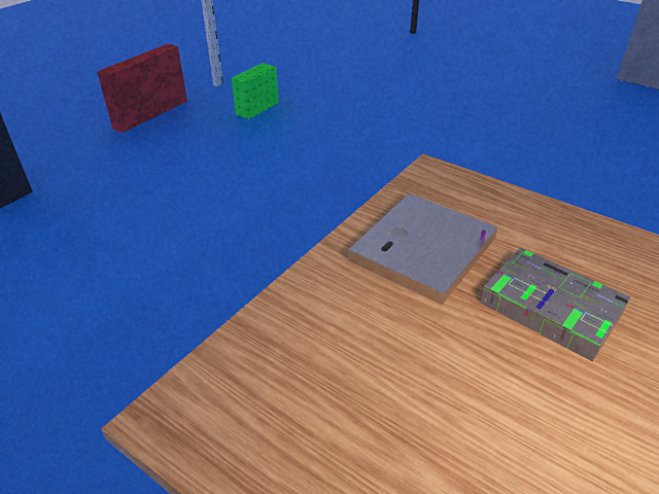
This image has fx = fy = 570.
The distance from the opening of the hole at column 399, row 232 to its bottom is 0.6 centimetres.
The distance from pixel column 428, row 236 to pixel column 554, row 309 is 25.8 centimetres.
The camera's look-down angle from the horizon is 40 deg.
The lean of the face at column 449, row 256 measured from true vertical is 90 deg.
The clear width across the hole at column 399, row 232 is 3.1 centimetres.
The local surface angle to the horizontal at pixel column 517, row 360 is 0 deg.
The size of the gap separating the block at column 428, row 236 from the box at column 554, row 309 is 4.9 centimetres.
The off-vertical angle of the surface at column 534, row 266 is 90 deg.
